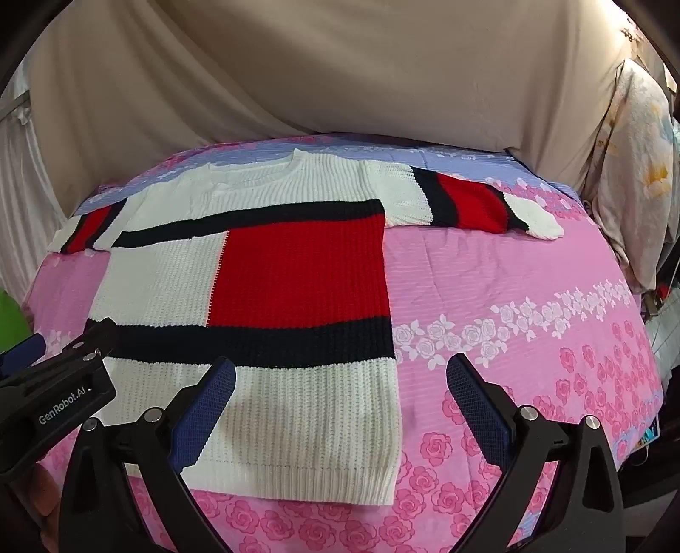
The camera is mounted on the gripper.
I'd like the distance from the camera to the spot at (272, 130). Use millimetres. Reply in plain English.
The range from the camera to the spot at (272, 130) is 559 millimetres.
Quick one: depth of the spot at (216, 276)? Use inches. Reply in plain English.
The spot at (216, 276) sits 12.3 inches from the camera.
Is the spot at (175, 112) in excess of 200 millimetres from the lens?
Yep.
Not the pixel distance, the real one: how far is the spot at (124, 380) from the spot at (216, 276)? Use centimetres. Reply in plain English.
The vector from the spot at (124, 380) to the spot at (216, 276) has a length of 18.2 centimetres.
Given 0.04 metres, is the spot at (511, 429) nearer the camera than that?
Nope.
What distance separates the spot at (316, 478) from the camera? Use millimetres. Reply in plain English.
From the lens, the spot at (316, 478) is about 188 millimetres away.
